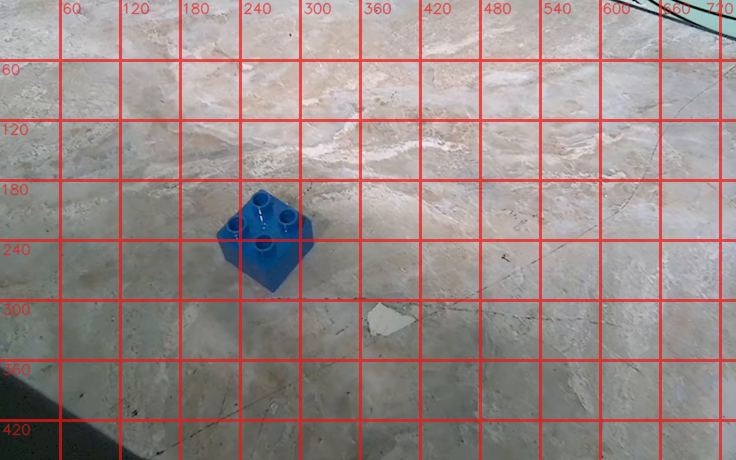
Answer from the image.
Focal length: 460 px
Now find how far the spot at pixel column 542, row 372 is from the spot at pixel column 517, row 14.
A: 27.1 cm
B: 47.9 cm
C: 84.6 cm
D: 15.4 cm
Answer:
A
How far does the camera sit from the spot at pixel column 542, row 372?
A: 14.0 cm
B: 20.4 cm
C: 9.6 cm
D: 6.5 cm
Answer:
B
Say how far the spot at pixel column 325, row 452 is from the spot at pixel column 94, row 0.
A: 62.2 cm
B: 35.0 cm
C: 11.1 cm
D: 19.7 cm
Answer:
B
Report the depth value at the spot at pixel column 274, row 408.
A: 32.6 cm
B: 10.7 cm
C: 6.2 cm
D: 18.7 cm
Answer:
D
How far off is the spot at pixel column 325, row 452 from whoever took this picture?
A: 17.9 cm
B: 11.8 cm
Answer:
A
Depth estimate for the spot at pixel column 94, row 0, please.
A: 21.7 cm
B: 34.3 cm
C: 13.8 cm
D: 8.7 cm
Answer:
B
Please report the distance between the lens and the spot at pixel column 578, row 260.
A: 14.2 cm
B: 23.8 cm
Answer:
B
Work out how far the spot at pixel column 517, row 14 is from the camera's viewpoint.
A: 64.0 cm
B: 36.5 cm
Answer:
B
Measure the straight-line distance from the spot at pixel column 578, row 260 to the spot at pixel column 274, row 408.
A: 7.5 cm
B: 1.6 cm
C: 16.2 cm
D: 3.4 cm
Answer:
C
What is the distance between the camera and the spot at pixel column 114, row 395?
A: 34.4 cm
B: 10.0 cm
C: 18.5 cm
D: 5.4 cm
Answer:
C
